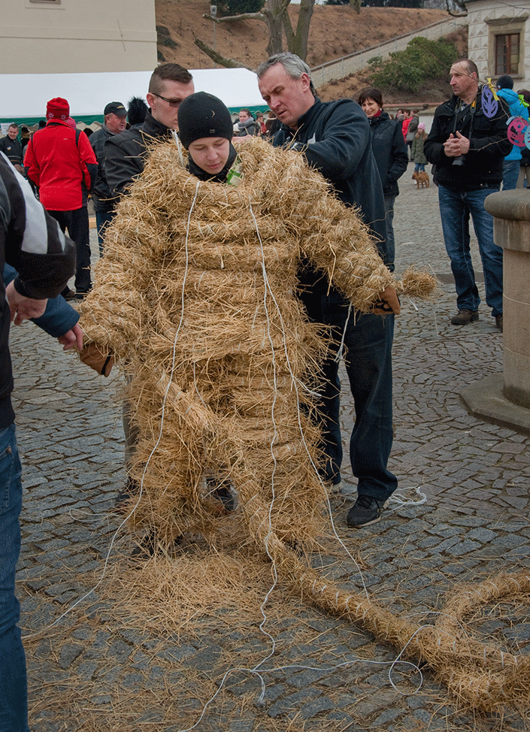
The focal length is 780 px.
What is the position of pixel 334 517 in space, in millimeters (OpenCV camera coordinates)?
(371, 805, 4141)

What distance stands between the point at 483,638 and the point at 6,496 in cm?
192

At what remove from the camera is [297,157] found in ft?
11.3

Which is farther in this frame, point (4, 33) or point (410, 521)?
point (4, 33)

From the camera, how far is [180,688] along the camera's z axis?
284 centimetres

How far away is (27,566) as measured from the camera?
3795 millimetres

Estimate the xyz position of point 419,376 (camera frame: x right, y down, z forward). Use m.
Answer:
(1.27, 0.08, 6.42)

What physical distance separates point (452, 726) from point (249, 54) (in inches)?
2665

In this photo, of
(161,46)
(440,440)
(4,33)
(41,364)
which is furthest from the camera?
(161,46)

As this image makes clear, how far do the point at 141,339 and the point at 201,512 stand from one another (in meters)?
0.85

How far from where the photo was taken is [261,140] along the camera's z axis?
11.7ft

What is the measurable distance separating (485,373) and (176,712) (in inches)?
169

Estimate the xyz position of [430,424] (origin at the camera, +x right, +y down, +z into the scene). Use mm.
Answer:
(1157, 408, 5453)

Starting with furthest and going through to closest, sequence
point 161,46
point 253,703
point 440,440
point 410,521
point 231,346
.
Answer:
point 161,46 > point 440,440 > point 410,521 > point 231,346 > point 253,703

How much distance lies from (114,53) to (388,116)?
29778mm

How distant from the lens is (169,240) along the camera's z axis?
345 cm

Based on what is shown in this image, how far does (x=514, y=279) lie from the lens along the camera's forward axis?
5.34 meters

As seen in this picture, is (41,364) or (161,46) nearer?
(41,364)

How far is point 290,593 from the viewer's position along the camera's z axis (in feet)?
11.1

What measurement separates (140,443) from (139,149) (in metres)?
1.72

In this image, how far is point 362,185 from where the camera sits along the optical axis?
390 cm

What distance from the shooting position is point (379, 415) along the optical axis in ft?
13.3

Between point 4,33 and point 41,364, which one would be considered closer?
point 41,364
